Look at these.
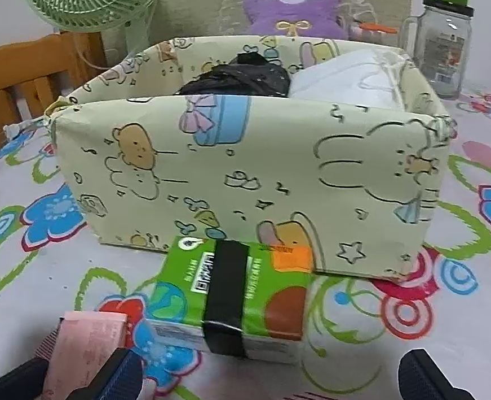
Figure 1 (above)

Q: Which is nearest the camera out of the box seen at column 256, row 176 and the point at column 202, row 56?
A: The box seen at column 256, row 176.
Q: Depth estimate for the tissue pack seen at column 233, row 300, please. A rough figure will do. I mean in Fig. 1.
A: Somewhere near 15 centimetres.
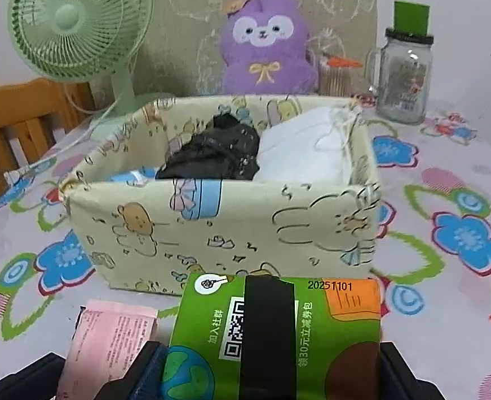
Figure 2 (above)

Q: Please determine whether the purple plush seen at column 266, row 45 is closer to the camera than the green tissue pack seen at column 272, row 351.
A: no
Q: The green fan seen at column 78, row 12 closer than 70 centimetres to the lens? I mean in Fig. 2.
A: yes
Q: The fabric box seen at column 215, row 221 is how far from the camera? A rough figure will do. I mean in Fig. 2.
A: 19 centimetres from the camera.
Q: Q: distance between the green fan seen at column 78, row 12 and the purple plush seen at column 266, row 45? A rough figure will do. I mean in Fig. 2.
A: Best guess: 27 centimetres.
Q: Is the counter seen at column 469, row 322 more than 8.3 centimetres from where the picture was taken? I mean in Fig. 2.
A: yes
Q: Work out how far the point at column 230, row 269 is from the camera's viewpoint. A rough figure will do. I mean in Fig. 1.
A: The camera is 16 centimetres from the point at column 230, row 269.
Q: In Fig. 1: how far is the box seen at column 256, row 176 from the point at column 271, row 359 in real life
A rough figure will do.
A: Looks like 8 centimetres.
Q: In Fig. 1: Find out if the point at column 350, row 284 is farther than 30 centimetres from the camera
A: no
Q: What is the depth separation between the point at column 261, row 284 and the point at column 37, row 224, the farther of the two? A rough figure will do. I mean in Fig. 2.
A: 23 centimetres farther.
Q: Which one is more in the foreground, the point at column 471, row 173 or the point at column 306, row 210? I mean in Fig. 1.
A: The closer one is the point at column 306, row 210.
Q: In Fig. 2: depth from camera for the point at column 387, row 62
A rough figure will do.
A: The camera is 45 centimetres from the point at column 387, row 62.
